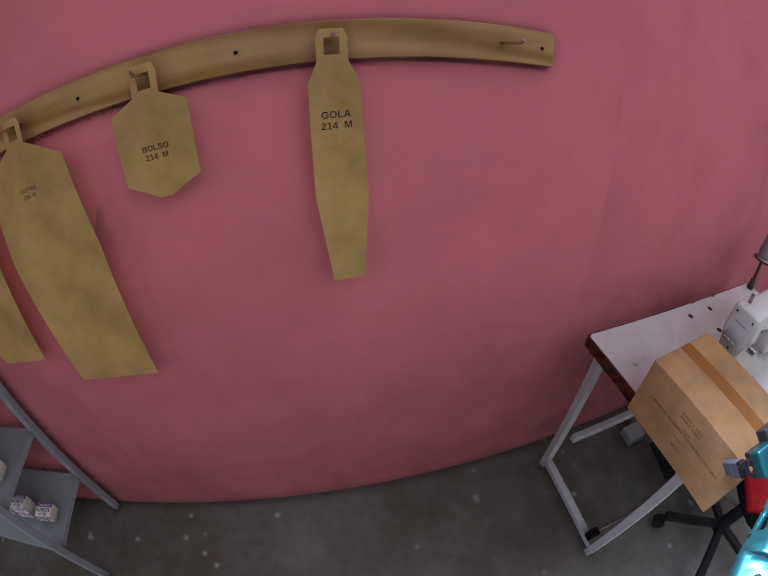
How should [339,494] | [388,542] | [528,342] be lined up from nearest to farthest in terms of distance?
[528,342] < [388,542] < [339,494]

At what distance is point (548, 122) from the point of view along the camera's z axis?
66.0cm

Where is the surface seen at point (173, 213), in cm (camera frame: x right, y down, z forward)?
(-39.6, -14.0, 61.1)

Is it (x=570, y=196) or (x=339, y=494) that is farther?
(x=339, y=494)

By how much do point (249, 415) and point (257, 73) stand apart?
0.86 meters

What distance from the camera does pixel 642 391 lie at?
0.65m

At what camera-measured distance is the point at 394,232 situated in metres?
0.74

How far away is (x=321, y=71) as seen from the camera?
489mm

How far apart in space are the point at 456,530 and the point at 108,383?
1259 millimetres

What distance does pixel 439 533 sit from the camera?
1152mm

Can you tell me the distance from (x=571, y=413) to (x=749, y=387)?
0.67 metres

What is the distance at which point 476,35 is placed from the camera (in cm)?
52.3

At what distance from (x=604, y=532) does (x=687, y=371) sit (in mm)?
945

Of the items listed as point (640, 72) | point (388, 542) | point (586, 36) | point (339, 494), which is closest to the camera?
point (586, 36)

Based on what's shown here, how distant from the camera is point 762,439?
32.1 centimetres

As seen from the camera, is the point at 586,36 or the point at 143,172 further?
the point at 586,36

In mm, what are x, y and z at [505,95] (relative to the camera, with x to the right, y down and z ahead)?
(231, -366, 615)

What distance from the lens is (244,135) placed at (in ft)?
1.86

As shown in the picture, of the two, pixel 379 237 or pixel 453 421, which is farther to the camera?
pixel 453 421

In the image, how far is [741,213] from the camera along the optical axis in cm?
96.9

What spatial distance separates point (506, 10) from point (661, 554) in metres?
1.82

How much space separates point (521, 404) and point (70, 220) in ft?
4.61

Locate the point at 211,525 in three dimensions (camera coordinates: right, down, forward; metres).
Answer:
(-0.685, 0.943, 1.151)
